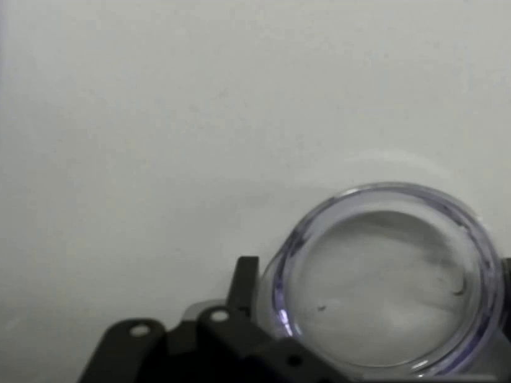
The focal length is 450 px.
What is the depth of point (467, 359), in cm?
16.8
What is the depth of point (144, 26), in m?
0.16
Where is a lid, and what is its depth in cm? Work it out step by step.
Pixel: (382, 287)
Edges: (294, 229), (492, 333)
Size in pixels = √((492 − 294)² + (333 − 229)²) = 224 px
True size ≈ 8.1 cm
Depth = focal length × true size / size in pixels = 450 × 8.1 / 224 = 16.3 cm
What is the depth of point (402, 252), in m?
0.17
